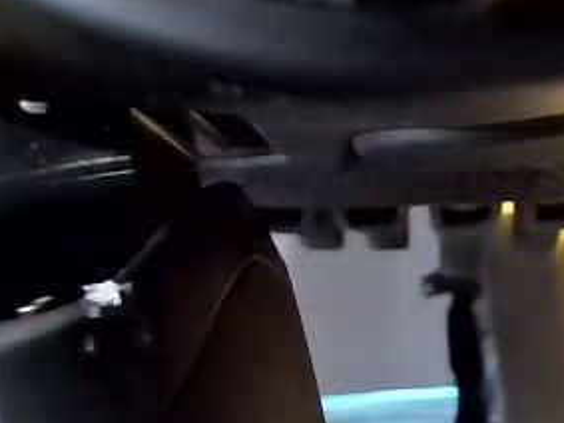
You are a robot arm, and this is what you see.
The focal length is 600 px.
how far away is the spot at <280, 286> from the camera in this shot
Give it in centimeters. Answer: 7.5 centimeters.
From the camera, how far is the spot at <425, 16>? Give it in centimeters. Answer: 5.5 centimeters.
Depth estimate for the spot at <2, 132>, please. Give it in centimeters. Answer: 6.7 centimeters.
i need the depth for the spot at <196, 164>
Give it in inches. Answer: 2.9 inches.
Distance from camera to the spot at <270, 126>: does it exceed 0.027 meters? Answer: Yes.
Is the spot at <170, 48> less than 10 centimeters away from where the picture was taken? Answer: Yes.
